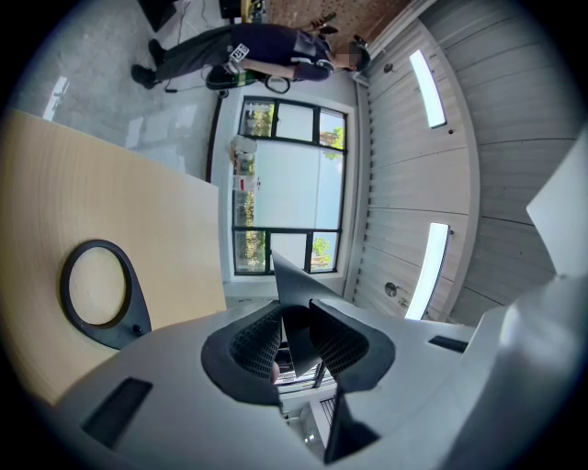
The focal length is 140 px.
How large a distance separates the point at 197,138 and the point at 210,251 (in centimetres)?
215.8

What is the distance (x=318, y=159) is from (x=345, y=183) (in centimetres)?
74.5

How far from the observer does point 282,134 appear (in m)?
2.281

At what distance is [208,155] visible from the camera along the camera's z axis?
6.135 feet

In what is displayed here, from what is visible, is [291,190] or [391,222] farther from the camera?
[291,190]

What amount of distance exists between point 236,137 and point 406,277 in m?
3.392

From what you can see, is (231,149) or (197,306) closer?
(197,306)

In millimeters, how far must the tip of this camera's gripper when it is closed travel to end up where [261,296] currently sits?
2124

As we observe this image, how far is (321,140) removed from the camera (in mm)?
2444

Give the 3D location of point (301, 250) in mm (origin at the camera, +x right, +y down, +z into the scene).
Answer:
(128, 343, 2756)

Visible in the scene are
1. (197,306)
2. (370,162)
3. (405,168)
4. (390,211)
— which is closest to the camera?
(197,306)

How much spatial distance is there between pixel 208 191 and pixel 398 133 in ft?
8.678

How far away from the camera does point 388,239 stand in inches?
77.68

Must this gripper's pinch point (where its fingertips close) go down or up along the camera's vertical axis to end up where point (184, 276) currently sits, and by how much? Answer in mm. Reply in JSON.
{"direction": "down", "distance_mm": 81}

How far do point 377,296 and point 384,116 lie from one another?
10.598ft

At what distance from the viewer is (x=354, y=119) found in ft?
7.279

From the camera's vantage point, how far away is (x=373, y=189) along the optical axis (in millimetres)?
2313

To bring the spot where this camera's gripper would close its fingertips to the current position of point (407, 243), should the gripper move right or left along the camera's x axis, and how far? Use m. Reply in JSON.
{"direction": "right", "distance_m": 1.548}

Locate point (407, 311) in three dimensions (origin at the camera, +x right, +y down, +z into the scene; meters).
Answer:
(1.258, 0.886, 1.181)

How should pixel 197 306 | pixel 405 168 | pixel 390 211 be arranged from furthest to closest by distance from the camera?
pixel 390 211 → pixel 405 168 → pixel 197 306

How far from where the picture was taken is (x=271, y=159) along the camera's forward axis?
233.0 cm

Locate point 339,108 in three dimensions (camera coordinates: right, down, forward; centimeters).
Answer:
(92.0, -260.7, 224.7)

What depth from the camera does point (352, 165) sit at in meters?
2.445

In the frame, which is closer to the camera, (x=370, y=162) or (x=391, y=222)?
(x=391, y=222)

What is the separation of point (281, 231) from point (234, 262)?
108.5cm

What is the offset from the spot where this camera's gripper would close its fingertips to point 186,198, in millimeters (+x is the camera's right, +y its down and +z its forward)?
(-353, -163, 259)

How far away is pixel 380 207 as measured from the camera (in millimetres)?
2142
